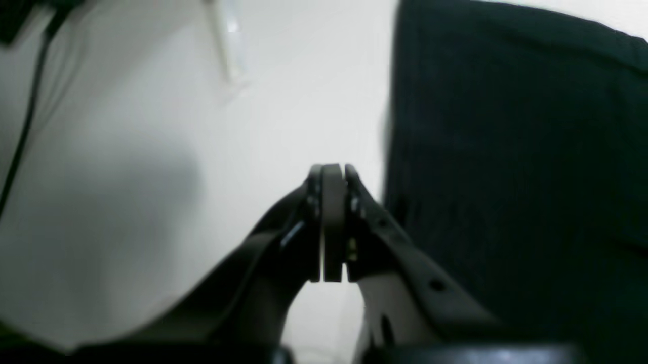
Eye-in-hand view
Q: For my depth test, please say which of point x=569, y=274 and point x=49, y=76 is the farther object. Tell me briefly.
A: Point x=49, y=76, by depth.
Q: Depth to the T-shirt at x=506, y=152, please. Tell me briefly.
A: About 8.5 inches from the camera.
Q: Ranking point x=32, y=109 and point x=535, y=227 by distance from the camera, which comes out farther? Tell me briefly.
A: Point x=32, y=109 is further away.
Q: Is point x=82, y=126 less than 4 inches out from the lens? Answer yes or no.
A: No
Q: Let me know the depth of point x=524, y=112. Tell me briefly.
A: Close to 8.7 inches.
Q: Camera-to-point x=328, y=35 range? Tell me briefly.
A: It's roughly 9.6 inches from the lens.
